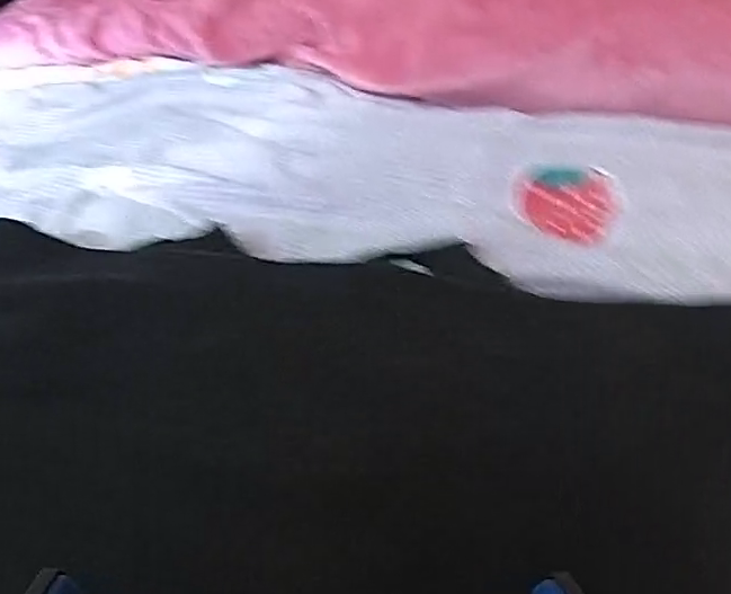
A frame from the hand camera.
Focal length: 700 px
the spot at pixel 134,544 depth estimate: 19.9 cm.
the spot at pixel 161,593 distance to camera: 18.5 cm.
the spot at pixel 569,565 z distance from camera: 18.3 cm.
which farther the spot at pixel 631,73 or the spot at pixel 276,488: The spot at pixel 631,73.
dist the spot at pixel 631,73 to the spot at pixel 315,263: 27.2 cm.
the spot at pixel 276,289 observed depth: 32.0 cm.
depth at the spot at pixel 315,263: 33.4 cm.
